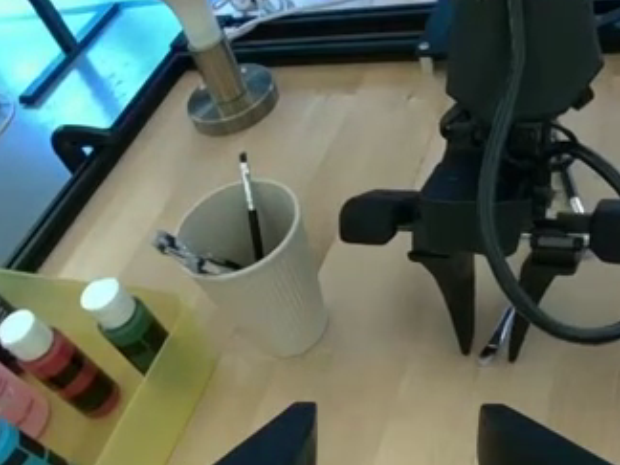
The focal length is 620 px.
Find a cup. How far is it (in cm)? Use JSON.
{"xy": [266, 295], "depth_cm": 38.1}
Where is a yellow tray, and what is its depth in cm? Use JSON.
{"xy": [117, 446], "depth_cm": 36.7}
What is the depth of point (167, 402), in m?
0.41
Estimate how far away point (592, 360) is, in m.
0.38
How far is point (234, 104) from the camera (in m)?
0.64
